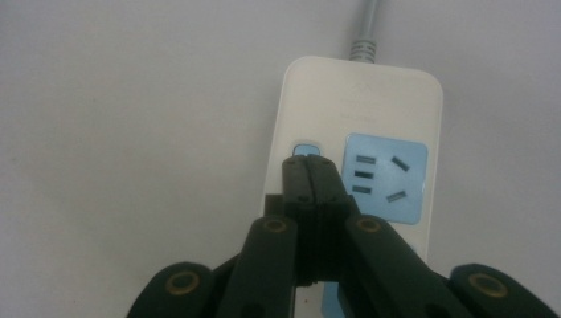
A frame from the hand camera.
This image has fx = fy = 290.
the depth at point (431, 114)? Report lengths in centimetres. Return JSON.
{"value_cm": 12.3}

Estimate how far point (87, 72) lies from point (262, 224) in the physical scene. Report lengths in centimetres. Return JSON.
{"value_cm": 15.9}

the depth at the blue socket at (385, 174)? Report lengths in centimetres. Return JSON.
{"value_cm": 12.0}

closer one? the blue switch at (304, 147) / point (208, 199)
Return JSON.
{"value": "blue switch at (304, 147)"}

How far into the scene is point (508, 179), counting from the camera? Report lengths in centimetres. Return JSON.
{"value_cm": 14.4}

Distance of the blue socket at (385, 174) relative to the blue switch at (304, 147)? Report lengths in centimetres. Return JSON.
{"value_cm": 3.5}

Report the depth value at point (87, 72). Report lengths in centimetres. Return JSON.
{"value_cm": 16.7}

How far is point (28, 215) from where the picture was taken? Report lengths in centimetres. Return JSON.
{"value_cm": 15.7}

